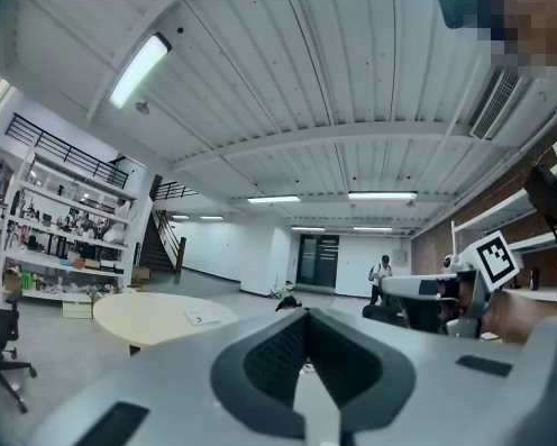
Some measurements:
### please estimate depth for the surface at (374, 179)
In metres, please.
I'd estimate 2.830 metres.

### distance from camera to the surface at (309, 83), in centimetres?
That's 141.3 centimetres.

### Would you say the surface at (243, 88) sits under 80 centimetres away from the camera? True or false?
False.

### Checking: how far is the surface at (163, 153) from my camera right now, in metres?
3.116 metres.

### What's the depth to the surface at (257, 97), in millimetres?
It's about 1681 millimetres away.

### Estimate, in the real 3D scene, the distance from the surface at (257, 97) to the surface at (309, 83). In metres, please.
Roughly 0.601 metres.

